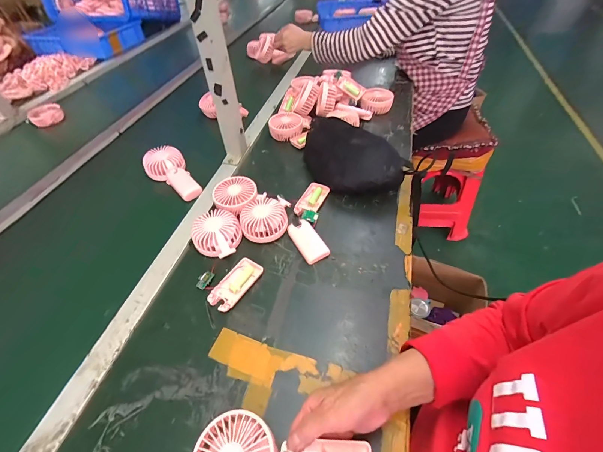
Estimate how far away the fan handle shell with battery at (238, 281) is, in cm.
48.5
